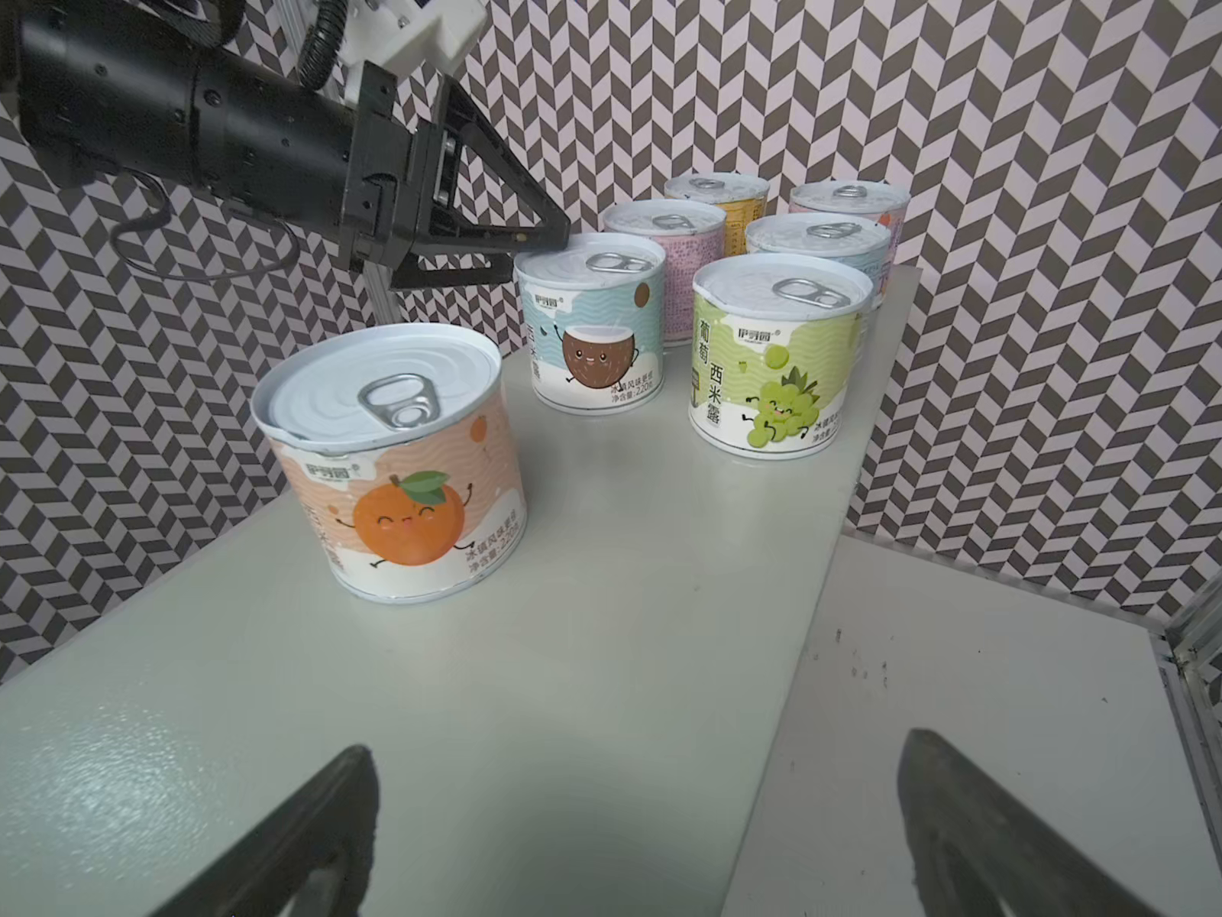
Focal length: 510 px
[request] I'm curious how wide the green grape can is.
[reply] Close to 67 mm.
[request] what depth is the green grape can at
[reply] I'd say 195 mm.
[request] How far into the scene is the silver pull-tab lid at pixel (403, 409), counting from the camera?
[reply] Depth: 156 mm.
